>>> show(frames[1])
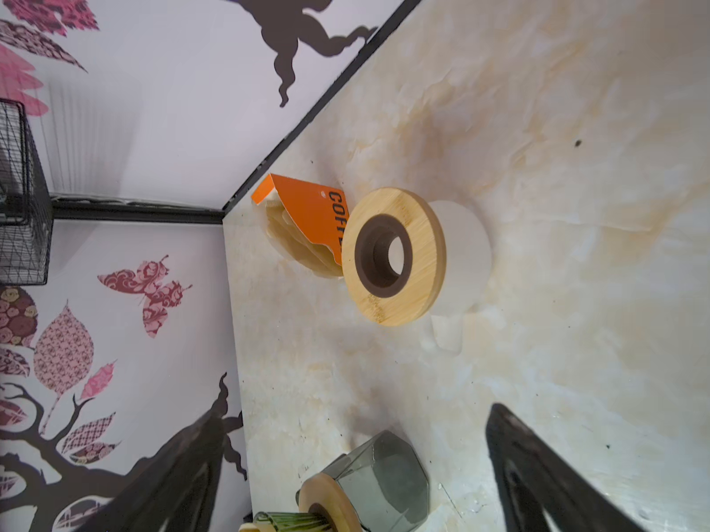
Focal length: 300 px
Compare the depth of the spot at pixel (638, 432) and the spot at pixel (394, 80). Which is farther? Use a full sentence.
Looking at the spot at pixel (638, 432) and the spot at pixel (394, 80), the one further back is the spot at pixel (394, 80).

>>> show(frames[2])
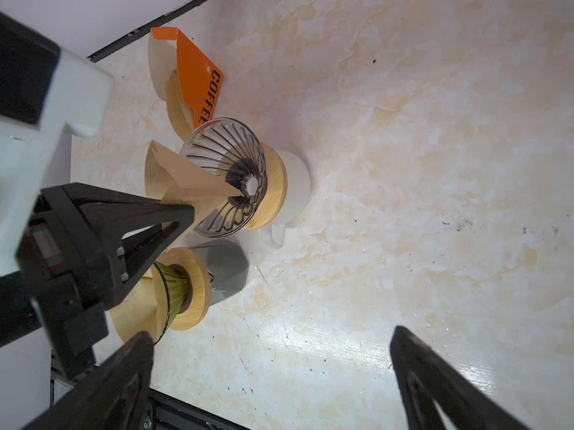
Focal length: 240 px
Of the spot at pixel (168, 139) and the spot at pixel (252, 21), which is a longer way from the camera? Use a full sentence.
Comparing the spot at pixel (168, 139) with the spot at pixel (252, 21), the object at greater depth is the spot at pixel (168, 139).

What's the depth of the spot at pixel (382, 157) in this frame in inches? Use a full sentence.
The spot at pixel (382, 157) sits 12.5 in from the camera.

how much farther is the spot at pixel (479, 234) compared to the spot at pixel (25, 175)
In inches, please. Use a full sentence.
Seen from the camera, the spot at pixel (479, 234) lies further off than the spot at pixel (25, 175) by about 7.6 in.

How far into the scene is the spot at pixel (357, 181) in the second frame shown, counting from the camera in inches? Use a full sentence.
From the lens, the spot at pixel (357, 181) in the second frame shown is about 13.0 in away.

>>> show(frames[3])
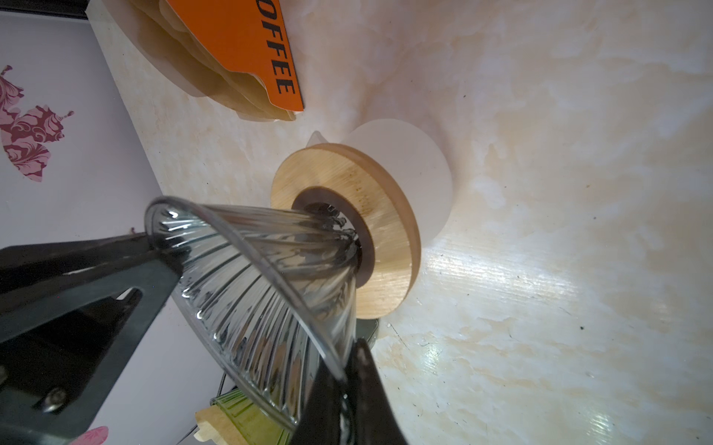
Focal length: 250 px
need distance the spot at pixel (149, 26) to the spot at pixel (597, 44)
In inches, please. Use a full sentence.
In the real scene, the spot at pixel (149, 26) and the spot at pixel (597, 44) are separated by 10.6 in, point to point.

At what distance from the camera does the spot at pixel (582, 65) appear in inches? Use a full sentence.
The distance between the camera and the spot at pixel (582, 65) comes out to 5.1 in.

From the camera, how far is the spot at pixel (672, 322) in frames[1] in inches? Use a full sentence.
The depth at the spot at pixel (672, 322) in frames[1] is 7.3 in.

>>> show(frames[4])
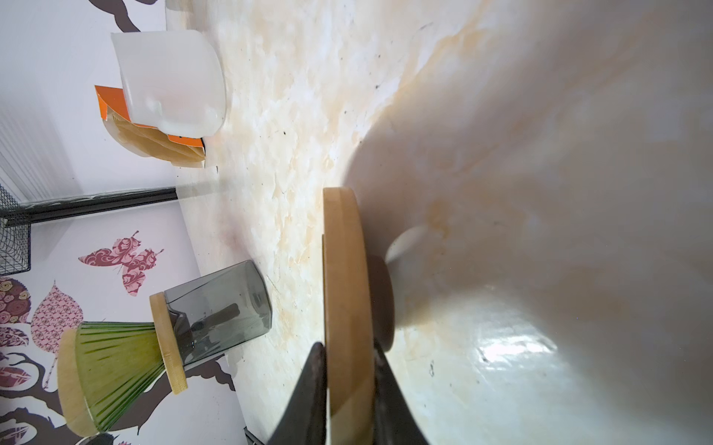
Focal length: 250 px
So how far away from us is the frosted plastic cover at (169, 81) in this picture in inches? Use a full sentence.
The distance between the lens and the frosted plastic cover at (169, 81) is 9.5 in.

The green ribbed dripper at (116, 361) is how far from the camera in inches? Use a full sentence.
Measured from the camera, the green ribbed dripper at (116, 361) is 8.5 in away.

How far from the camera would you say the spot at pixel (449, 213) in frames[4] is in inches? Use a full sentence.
The picture puts the spot at pixel (449, 213) in frames[4] at a depth of 4.0 in.

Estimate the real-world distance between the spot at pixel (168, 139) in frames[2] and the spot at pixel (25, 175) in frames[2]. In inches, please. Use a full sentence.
The real-world distance between the spot at pixel (168, 139) in frames[2] and the spot at pixel (25, 175) in frames[2] is approximately 16.8 in.

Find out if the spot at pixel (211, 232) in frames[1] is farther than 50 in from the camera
No.

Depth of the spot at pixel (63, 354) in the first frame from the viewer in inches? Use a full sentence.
The spot at pixel (63, 354) in the first frame sits 24.2 in from the camera.

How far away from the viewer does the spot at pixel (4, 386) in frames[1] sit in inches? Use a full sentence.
The spot at pixel (4, 386) in frames[1] is at a depth of 22.0 in.

